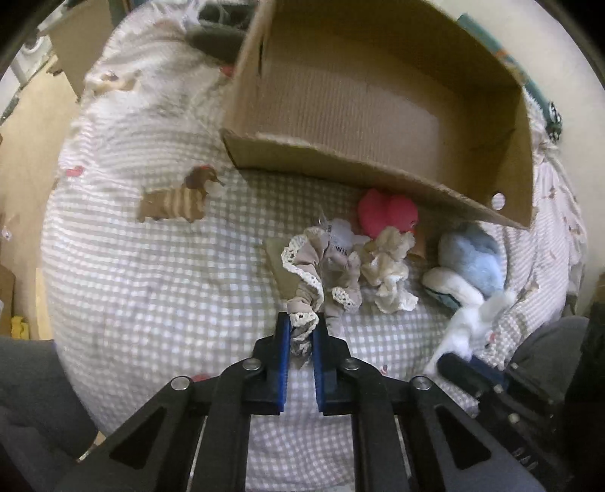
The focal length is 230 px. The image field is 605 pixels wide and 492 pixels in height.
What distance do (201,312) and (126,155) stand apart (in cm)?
15.0

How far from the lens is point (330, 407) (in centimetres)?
6.5

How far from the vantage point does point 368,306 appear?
162 mm

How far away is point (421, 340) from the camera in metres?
0.163

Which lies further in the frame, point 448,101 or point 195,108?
point 448,101

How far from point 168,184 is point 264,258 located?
9.3cm

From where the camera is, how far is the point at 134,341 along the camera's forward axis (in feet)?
0.358

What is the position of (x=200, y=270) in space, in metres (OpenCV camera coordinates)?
(-0.065, 0.009, 0.142)

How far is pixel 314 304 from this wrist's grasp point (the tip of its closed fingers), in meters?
0.013

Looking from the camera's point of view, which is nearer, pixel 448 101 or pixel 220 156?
pixel 220 156

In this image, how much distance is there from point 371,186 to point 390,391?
14.3cm

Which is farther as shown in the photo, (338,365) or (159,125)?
(159,125)

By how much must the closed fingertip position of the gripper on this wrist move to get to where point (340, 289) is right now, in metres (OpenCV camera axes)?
(0.024, -0.016, 0.005)

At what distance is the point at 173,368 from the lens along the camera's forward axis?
0.110 metres

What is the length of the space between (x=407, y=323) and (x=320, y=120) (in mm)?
187

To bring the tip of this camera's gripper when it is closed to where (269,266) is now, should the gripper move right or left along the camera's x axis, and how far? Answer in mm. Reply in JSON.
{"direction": "left", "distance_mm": 19}

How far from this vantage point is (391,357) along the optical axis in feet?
0.498

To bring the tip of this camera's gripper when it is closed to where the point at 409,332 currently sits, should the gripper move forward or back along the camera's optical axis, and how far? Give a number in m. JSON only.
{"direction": "forward", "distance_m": 0.032}

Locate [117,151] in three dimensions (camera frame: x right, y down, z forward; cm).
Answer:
(-16.1, -9.3, 14.2)

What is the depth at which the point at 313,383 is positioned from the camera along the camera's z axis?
133mm

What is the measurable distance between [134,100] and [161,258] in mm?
177

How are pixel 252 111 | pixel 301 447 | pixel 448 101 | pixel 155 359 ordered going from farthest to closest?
pixel 448 101
pixel 252 111
pixel 301 447
pixel 155 359

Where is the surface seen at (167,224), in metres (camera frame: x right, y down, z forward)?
(-0.093, -0.024, 0.145)

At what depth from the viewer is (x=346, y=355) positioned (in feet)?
0.286

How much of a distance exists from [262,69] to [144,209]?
0.528 ft

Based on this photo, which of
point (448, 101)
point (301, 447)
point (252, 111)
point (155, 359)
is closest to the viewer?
point (155, 359)

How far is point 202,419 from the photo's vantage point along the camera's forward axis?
0.201 feet
